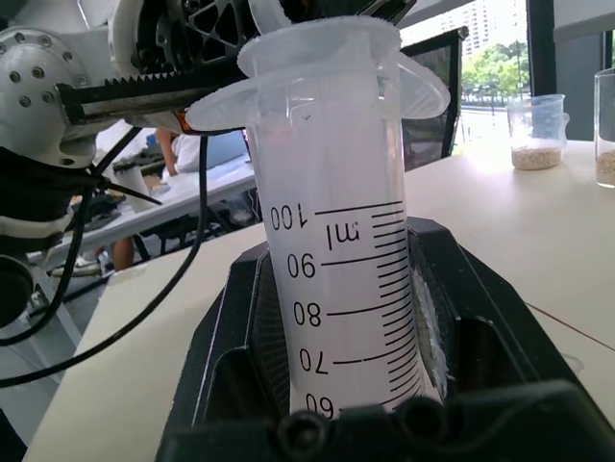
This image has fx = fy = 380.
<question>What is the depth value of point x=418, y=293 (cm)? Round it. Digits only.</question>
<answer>8</answer>
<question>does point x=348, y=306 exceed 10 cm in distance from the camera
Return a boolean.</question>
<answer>false</answer>
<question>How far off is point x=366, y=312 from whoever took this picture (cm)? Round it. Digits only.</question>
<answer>8</answer>
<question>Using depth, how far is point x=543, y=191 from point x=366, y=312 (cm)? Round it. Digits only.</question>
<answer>50</answer>
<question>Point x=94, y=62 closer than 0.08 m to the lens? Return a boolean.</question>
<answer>false</answer>
